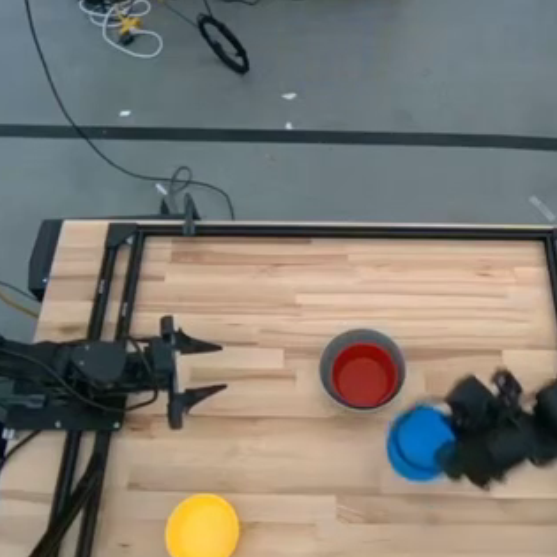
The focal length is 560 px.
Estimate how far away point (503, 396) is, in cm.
83.7
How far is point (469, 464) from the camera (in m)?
0.708
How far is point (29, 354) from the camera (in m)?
0.849
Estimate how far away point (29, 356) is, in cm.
84.8
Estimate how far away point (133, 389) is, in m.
0.881
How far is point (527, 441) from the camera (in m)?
0.688
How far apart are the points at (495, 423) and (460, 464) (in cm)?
8.0
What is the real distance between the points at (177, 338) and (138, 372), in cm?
8.6
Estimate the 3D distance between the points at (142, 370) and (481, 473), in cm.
52.5
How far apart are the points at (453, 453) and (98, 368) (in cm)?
51.1
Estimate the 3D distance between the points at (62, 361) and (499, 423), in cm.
64.5
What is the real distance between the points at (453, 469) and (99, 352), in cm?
52.4
